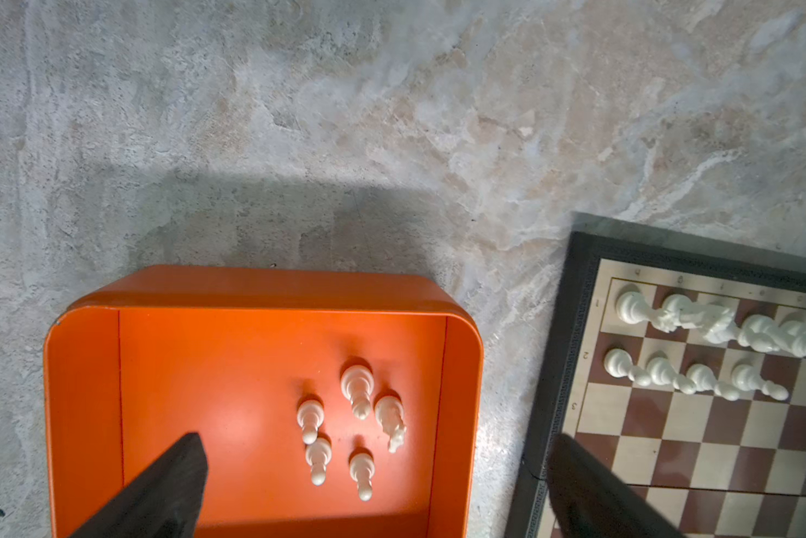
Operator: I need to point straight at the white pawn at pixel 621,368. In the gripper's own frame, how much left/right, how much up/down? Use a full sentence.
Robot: It's 5.8 inches right and 2.9 inches down in the gripper's frame.
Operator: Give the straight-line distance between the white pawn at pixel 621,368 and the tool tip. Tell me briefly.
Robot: That's about 7.6 inches.
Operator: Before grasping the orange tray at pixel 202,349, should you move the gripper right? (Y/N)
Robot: N.
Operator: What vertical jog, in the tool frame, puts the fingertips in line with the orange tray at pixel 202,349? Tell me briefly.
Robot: Shift 2.2 inches down.
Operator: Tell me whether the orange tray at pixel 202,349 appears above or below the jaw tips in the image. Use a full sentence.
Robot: In the image, the orange tray at pixel 202,349 is above the jaw tips.
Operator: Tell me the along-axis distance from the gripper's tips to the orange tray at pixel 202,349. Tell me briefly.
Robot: Roughly 3.9 inches.
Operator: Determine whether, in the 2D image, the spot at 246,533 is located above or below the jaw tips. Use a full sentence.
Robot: The spot at 246,533 appears below the jaw tips in the 2D image.
